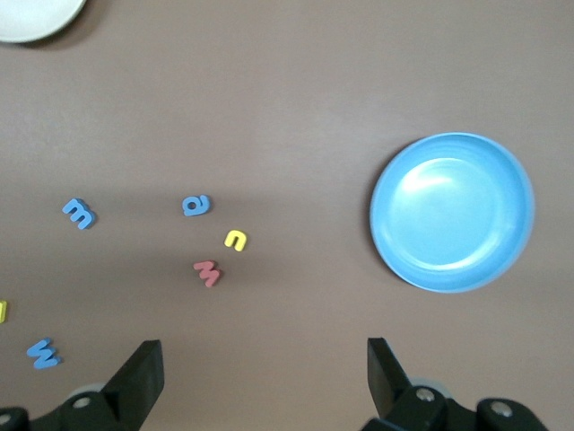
Input: To line the hand up with the blue plate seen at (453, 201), how far left or right, and how far up or down, in metres? No need to be exact.
Output: About 0.22m right and 0.05m up.
Input: find the forward offset of the blue plate from the fingertips along the approach axis
(in metres) No need to be exact.
Output: 0.28m in the pointing direction.
